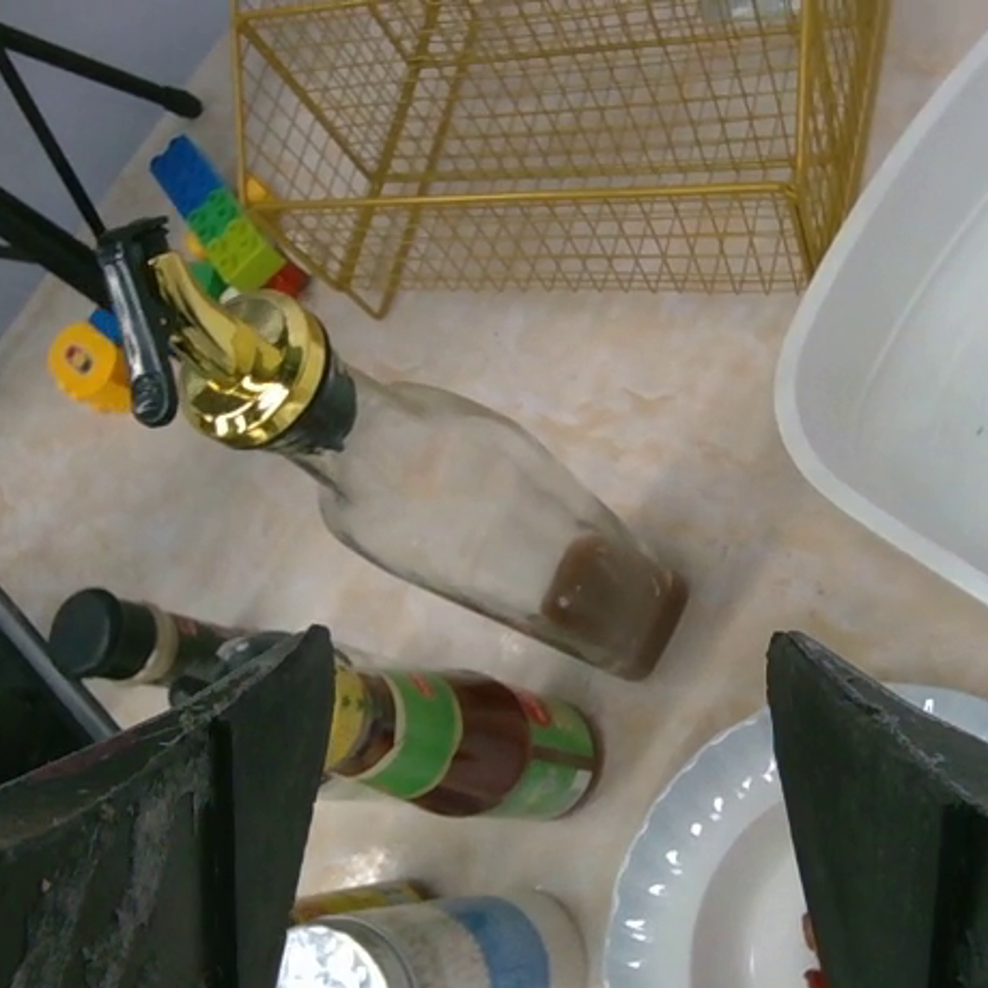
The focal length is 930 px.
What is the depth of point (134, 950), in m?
0.080
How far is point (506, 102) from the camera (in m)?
0.550
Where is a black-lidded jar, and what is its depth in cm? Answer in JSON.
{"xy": [119, 640], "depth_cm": 40.2}
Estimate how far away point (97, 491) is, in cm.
57.9
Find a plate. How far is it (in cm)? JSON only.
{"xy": [709, 956], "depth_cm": 34.9}
